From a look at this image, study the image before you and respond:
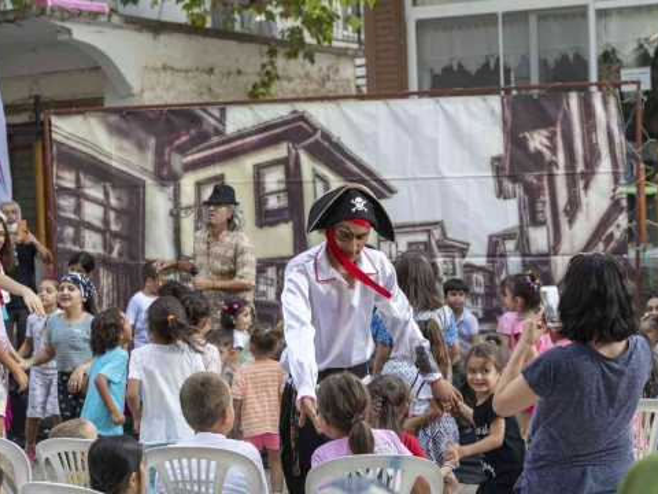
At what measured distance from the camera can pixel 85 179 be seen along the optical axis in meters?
11.6

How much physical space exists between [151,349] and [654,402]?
323 cm

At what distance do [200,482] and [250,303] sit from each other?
4198mm

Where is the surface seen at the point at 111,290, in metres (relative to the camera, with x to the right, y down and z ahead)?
(-1.90, 0.38, 11.48)

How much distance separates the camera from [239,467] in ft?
18.1

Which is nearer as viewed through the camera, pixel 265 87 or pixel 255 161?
pixel 255 161

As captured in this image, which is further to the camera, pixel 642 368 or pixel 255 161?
pixel 255 161

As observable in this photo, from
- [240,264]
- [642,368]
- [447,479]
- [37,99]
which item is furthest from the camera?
[37,99]

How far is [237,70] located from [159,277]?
4961mm

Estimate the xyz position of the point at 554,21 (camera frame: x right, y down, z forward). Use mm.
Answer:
(2501, -2502, 14403)

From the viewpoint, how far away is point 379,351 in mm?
7319

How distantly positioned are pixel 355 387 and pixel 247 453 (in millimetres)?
643

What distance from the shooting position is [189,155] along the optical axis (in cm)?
1137

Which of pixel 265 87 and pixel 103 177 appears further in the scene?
pixel 265 87

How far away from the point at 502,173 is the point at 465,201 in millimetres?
384

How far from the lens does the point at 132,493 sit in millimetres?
5224

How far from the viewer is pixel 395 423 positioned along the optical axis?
6177mm

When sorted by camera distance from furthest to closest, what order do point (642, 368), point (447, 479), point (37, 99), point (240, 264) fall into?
1. point (37, 99)
2. point (240, 264)
3. point (447, 479)
4. point (642, 368)

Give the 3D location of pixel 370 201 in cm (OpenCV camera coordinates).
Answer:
(19, -20, 579)

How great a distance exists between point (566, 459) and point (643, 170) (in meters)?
6.14

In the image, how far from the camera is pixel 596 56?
47.0ft

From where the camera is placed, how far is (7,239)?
30.3ft

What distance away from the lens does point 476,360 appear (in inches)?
273
